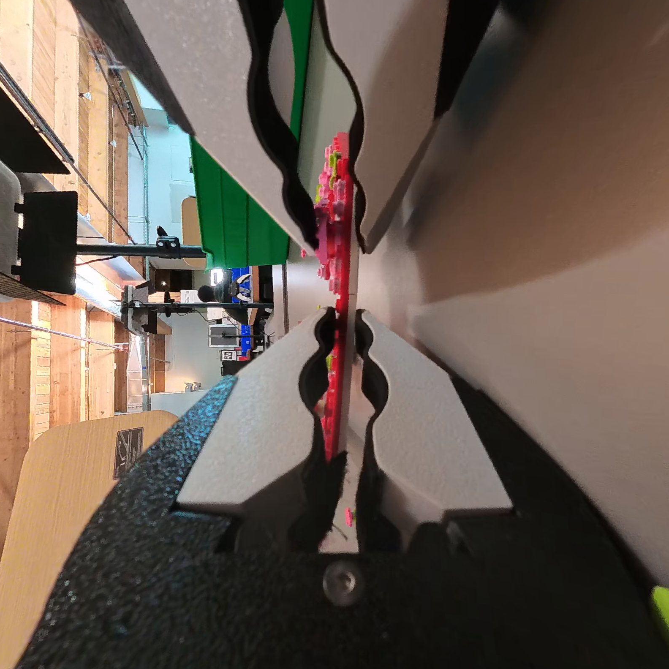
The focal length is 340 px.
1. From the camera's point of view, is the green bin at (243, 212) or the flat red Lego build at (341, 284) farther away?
green bin
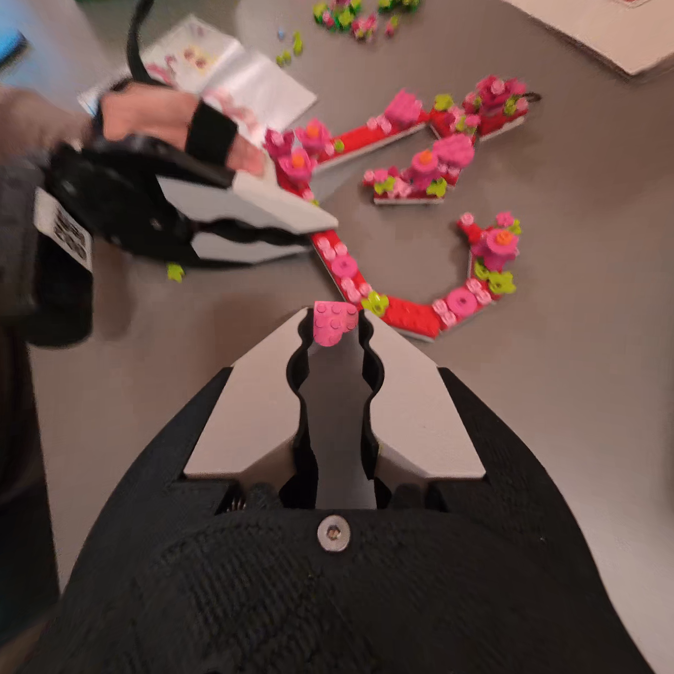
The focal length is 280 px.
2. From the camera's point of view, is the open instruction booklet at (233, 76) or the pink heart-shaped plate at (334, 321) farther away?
open instruction booklet
